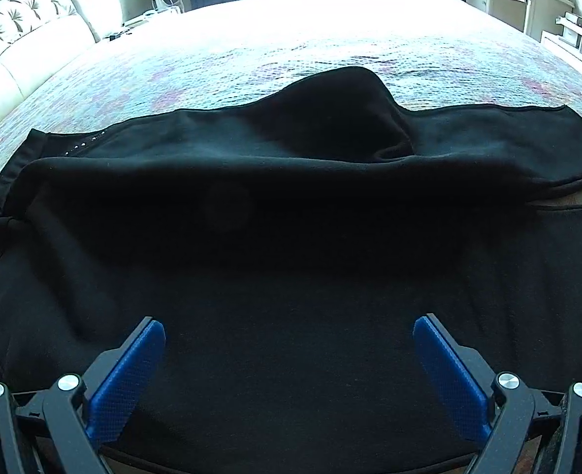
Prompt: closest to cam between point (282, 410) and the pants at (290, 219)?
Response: Point (282, 410)

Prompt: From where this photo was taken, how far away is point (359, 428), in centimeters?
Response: Around 13.0 cm

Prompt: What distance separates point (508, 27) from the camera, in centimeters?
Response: Around 58.3 cm

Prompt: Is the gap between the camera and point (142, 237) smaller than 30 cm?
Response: Yes

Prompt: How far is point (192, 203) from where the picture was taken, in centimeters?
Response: Around 22.8 cm

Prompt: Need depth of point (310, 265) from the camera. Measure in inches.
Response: Around 7.7 in

